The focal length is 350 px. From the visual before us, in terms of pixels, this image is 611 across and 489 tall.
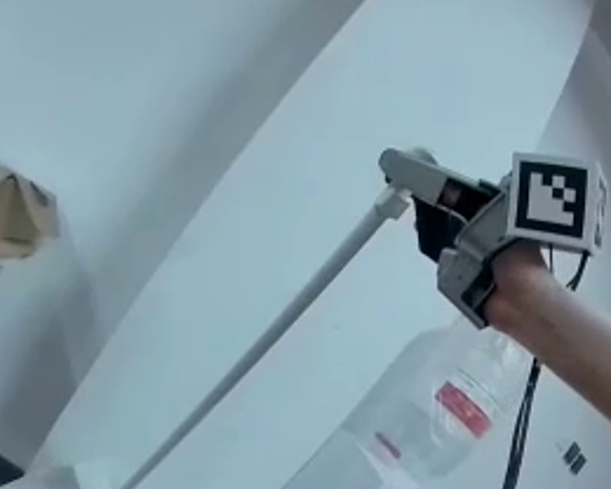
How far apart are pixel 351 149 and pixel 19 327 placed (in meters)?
0.95

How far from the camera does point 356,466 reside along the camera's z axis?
82.6 cm

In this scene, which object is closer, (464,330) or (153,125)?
(153,125)

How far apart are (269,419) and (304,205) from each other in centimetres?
45.8

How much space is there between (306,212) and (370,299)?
228 mm

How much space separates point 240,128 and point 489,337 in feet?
2.79

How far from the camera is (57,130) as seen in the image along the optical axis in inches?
31.87

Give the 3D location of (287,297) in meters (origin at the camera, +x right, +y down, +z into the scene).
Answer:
(-0.033, 0.105, 0.720)

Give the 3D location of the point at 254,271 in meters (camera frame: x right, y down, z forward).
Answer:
(-0.098, 0.051, 0.702)

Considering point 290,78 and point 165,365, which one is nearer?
point 165,365

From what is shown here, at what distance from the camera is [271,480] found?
0.70 m

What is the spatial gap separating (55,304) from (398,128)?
3.091ft

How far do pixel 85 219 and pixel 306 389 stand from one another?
70.2cm

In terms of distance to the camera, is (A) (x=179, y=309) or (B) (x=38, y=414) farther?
(B) (x=38, y=414)

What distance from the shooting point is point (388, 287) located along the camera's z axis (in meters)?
0.79

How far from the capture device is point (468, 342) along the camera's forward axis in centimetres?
94.7

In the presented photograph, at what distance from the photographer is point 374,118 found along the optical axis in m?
0.80

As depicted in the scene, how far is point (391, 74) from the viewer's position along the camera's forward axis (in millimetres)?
813

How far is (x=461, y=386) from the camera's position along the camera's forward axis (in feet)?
2.88

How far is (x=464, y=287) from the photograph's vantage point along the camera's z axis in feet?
1.05

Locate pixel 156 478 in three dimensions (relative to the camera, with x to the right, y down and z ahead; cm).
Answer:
(-31.4, 51.5, 61.5)
